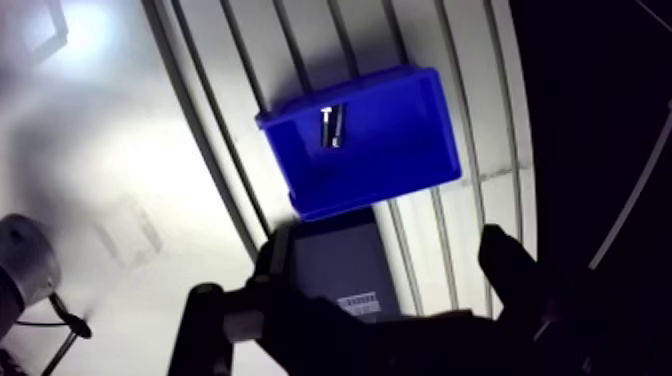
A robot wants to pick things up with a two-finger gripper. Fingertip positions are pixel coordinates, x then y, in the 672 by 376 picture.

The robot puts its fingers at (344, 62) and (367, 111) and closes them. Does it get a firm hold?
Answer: Yes

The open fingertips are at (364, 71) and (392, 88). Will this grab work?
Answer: No

